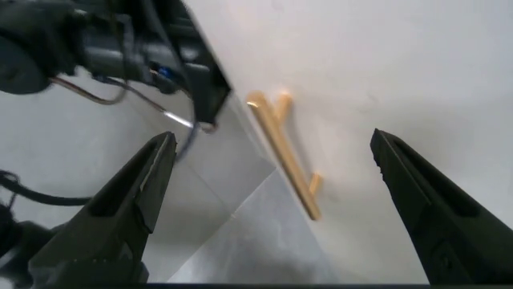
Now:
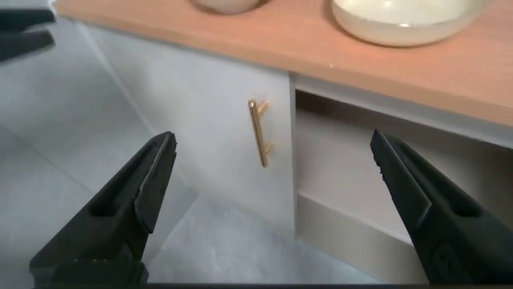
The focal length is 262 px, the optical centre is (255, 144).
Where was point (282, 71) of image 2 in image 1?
out of view
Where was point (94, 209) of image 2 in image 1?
on the gripper
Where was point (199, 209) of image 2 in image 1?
[271, 184]
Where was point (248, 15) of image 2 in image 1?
out of view
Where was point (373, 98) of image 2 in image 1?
out of view
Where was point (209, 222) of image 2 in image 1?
[279, 198]
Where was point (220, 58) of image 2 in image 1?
out of view
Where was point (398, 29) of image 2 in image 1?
out of view
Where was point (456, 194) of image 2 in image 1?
on the gripper
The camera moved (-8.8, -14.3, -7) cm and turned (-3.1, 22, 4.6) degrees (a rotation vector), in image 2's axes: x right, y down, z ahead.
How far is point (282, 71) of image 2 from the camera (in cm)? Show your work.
Match in image 1: out of view, so can't triangulate
Estimated depth ≈ 31.4 cm
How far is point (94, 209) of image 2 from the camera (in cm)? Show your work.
Match in image 1: it moves with the camera, so can't triangulate
Estimated depth ≈ 7.6 cm
